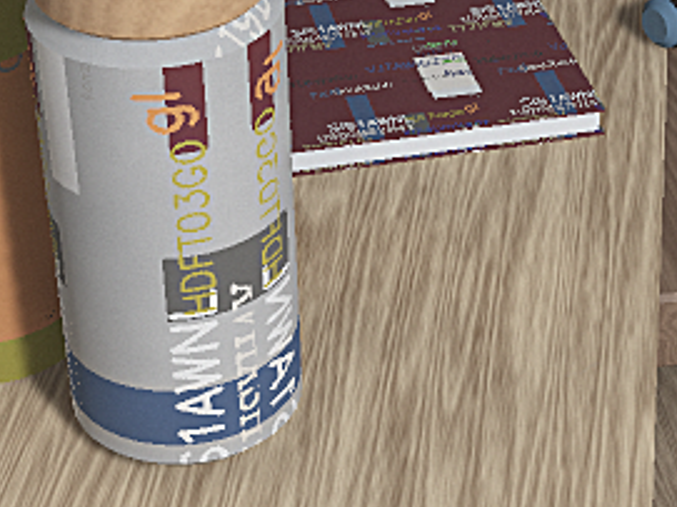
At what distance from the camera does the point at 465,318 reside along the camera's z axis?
2.104 ft

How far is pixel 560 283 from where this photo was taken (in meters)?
0.655

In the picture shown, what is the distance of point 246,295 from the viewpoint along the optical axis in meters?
0.557

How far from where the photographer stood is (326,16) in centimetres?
77.8

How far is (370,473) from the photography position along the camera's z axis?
1.918 feet

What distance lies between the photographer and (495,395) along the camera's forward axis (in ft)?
2.003

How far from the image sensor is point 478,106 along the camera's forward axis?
723 millimetres

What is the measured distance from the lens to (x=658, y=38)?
30.18 inches

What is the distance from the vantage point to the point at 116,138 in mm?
522
